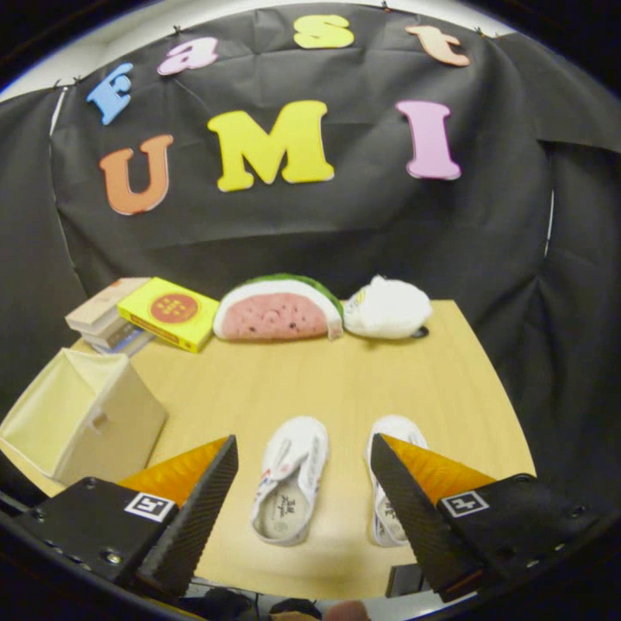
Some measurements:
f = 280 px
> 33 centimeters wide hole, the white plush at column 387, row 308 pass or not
Yes.
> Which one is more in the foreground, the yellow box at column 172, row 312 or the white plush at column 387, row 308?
The white plush.
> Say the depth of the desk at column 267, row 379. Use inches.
20.6 inches.
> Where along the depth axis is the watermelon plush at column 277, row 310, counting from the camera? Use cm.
59.7 centimeters.
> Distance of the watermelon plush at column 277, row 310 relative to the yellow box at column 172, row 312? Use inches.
11.3 inches.
